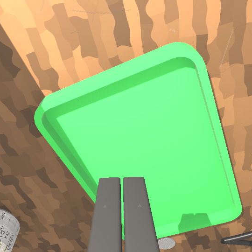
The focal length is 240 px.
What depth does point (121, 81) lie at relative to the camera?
177mm

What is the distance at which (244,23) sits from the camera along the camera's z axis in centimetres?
15.9

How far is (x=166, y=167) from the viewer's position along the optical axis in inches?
8.86

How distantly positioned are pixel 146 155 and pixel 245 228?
0.541 feet

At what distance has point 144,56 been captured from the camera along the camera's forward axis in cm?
16.5

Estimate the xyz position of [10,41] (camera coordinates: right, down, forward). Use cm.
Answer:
(-7.8, -5.7, 16.3)

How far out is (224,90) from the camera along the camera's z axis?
0.185 metres

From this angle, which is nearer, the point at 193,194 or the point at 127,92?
the point at 127,92

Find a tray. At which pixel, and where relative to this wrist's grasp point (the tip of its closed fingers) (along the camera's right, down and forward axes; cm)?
(148, 137), offset (2.1, -1.9, 10.0)

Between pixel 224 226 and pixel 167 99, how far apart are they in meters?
0.185

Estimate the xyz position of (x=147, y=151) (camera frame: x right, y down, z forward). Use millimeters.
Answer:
(19, 22, 214)

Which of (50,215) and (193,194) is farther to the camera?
(50,215)

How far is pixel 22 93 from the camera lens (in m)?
0.185

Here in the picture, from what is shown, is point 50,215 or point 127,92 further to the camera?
point 50,215

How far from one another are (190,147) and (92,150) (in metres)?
0.085

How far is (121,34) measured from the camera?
0.530 feet

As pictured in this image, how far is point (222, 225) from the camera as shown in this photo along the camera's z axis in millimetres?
279

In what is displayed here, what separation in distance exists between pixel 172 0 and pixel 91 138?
0.390ft

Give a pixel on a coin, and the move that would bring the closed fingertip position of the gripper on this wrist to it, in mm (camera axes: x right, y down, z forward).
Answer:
[166, 243], offset (50, 114, 191)
